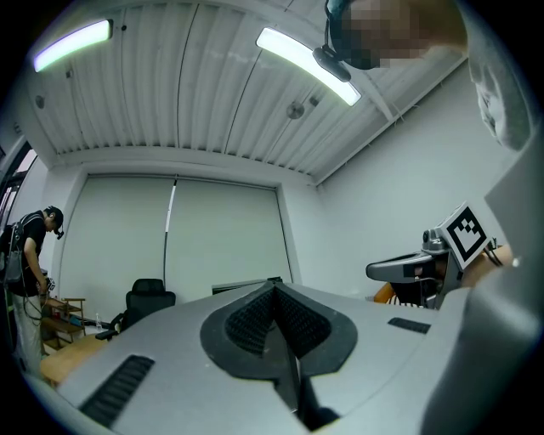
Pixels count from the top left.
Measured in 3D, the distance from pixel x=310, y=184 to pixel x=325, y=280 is 1.97m.
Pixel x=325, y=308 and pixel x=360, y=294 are 2.66m apart.
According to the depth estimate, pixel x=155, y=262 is 1.17m from the camera.
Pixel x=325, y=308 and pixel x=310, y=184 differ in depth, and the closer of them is pixel x=325, y=308.
